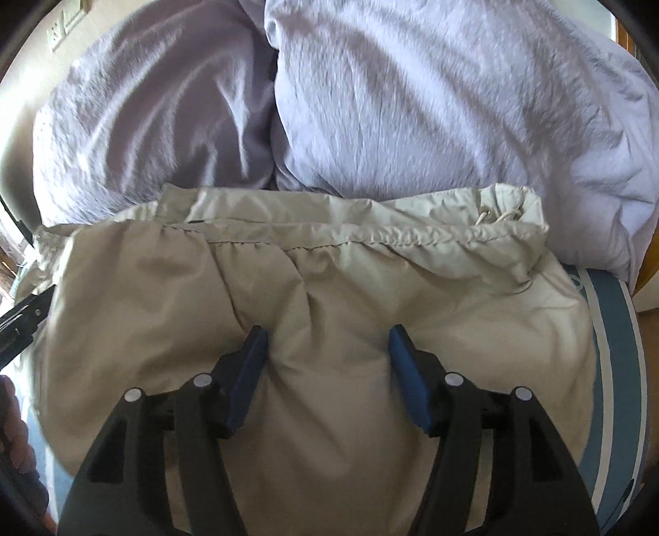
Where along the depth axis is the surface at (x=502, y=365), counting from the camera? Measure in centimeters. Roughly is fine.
9 cm
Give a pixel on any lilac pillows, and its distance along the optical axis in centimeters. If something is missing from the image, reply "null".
(x=411, y=91), 14 cm
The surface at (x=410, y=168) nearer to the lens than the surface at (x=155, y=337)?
No
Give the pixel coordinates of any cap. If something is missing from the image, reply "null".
null
